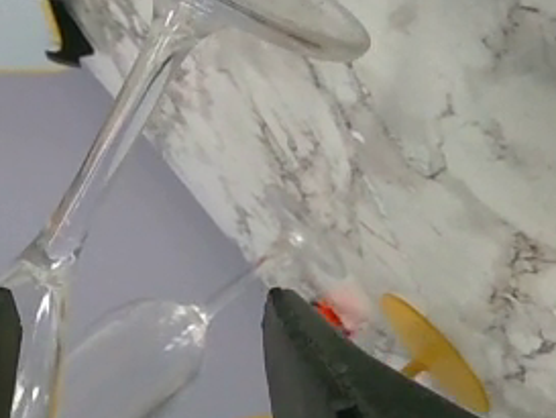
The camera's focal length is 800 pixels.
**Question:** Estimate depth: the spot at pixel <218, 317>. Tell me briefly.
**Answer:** In this image, the depth of the spot at pixel <218, 317> is roughly 80.5 cm.

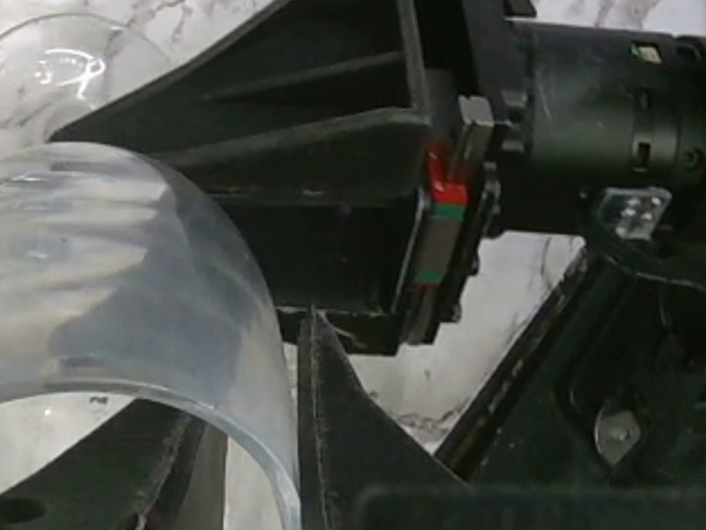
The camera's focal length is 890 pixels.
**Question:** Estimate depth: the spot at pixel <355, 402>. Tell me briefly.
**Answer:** In this image, the depth of the spot at pixel <355, 402> is roughly 10.7 cm.

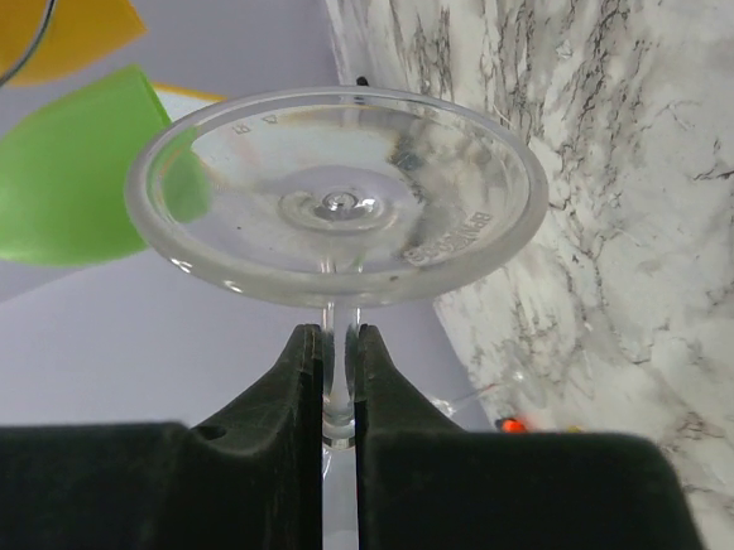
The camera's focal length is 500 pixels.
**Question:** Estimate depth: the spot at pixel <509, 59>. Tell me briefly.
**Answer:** In this image, the depth of the spot at pixel <509, 59> is roughly 25.6 cm.

